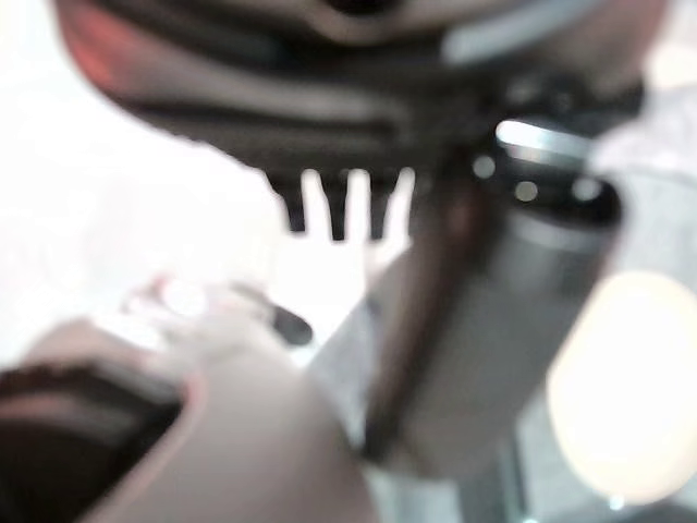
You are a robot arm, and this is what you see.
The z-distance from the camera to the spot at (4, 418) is 83 mm.
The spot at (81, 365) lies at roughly 104 mm from the camera.
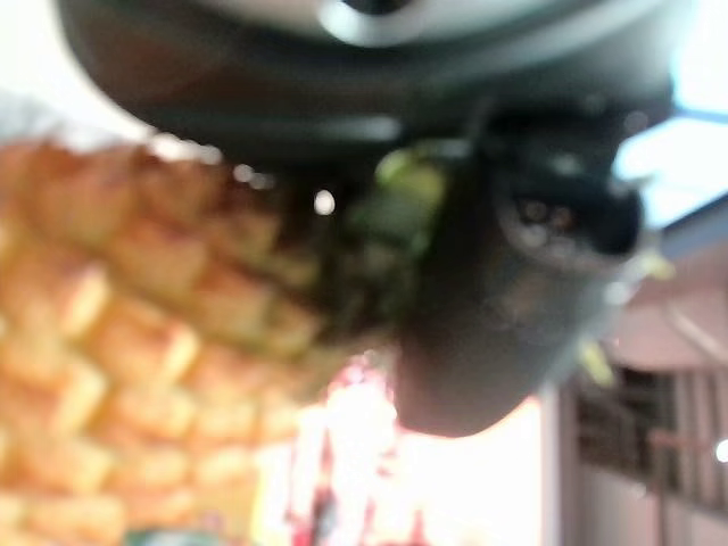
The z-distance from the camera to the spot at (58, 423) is 90 mm.
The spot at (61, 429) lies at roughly 90 mm from the camera.
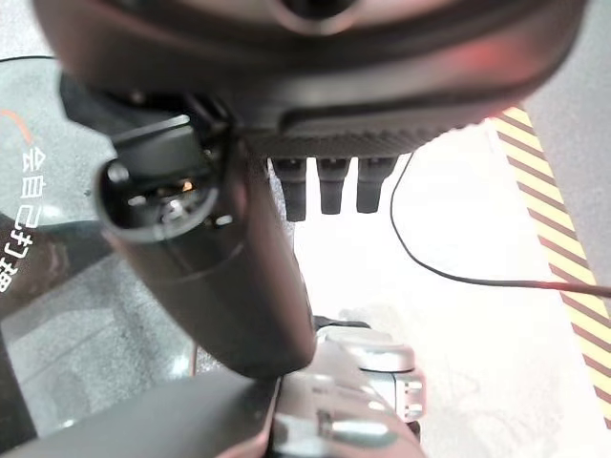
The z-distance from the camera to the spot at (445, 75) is 44 mm.
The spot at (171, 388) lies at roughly 86 mm from the camera.
